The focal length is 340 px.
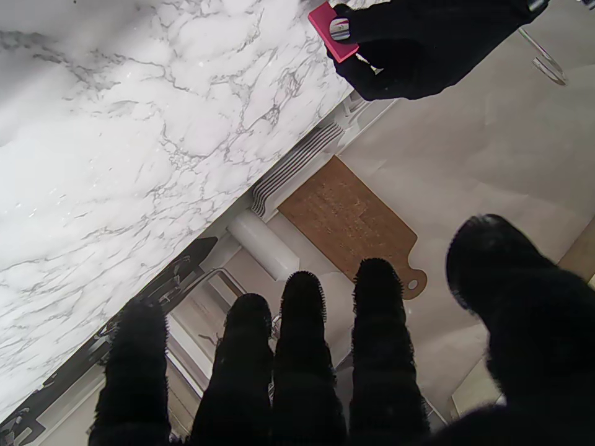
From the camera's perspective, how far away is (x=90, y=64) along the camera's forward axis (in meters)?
0.17

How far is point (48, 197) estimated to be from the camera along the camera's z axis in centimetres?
21.8

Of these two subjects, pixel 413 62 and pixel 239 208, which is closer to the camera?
pixel 413 62

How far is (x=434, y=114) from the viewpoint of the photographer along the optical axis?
0.72 meters

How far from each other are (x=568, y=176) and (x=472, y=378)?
1.529ft

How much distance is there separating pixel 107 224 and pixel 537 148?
2.642ft

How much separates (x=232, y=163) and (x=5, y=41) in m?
0.32

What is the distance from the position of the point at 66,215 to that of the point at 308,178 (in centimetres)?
48.8

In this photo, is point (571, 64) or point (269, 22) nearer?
point (269, 22)

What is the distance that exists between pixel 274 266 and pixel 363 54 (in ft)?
1.45

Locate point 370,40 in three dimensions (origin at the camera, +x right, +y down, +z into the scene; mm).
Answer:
(56, -138, 257)

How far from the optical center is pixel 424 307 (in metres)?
0.66

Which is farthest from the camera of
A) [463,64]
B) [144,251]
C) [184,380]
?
[184,380]

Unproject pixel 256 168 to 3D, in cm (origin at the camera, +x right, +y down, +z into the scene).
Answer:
(-6.8, -9.0, 56.7)

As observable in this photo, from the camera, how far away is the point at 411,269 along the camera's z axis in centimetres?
67.2

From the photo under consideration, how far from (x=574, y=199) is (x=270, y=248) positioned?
642 mm

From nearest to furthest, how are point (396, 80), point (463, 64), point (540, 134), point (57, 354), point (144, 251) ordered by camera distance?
point (463, 64), point (396, 80), point (144, 251), point (57, 354), point (540, 134)

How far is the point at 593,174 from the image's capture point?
0.70 m

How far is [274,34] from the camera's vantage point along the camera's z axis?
284 millimetres

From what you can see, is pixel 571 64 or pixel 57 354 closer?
pixel 57 354

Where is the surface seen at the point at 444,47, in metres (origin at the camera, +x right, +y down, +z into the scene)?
(0.106, -0.126, 0.242)

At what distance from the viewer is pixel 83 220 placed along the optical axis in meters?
0.27

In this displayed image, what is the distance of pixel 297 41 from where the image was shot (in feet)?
1.07
